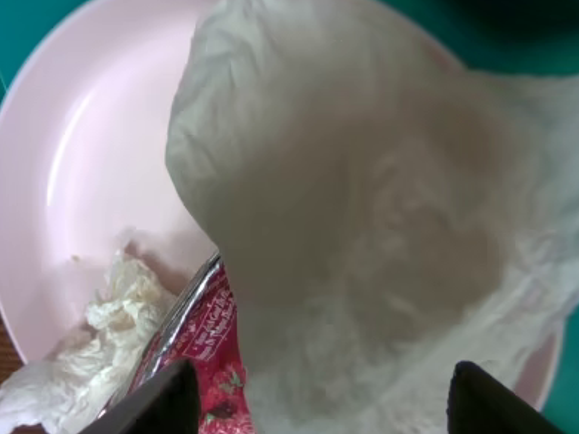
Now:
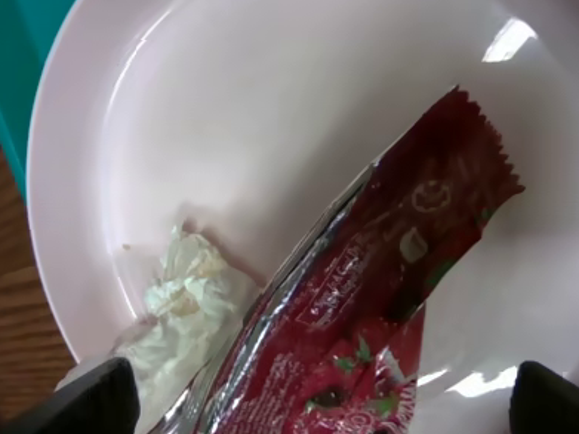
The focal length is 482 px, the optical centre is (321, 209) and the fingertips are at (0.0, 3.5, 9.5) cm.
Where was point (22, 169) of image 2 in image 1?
out of view
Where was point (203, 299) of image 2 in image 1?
[138, 321]
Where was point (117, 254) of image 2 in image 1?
[66, 263]
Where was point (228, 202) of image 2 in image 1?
[168, 231]
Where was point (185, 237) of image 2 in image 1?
[127, 261]
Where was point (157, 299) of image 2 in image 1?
[97, 317]
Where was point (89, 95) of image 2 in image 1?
[45, 127]
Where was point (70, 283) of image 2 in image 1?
[20, 288]
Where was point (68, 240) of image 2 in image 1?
[20, 251]
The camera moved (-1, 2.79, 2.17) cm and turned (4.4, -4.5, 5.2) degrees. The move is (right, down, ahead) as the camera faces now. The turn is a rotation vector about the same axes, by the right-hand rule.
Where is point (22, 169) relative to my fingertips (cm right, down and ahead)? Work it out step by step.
In image 1: out of view, so can't triangulate
Depth ~ 16.0 cm
Right of the camera = (x - centre x) * depth / focal length = (22 - 321) * 16.0 / 482 = -9.9 cm
Down from the camera = (y - centre y) * depth / focal length = (169 - 209) * 16.0 / 482 = -1.3 cm
From the fingertips = (right, down, depth) - fingertips = (-9.9, -1.3, 16.0) - (0.0, 3.5, 9.5) = (-9.9, -4.8, 6.5) cm
Would closing now pinch that exact spot? no
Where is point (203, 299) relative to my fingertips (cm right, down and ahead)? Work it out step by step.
In image 1: (138, 321)
Lens distortion: small
Without the rotation = (138, 321) rotated by (-4.4, 4.5, -5.2) degrees = (189, 372)
Parallax in y = 372 - 299 = 73 px
Pixels from centre = 372 - 209 = 163 px
Depth = (focal length * move down - pixels from centre * move ahead) / parallax = (482 * 2.79 - 163 * 2.17) / 73 = (1344.78 - 353.71) / 73 = 991.07 / 73 = 13.6 cm
Right of the camera = (x - centre x) * depth / focal length = (203 - 321) * 13.6 / 482 = -3.3 cm
Down from the camera = (y - centre y) * depth / focal length = (299 - 209) * 13.6 / 482 = 2.5 cm
From the fingertips = (right, down, depth) - fingertips = (-3.3, 2.5, 13.6) - (0.0, 3.5, 9.5) = (-3.3, -1.0, 4.1) cm
Would closing now pinch that exact spot? no
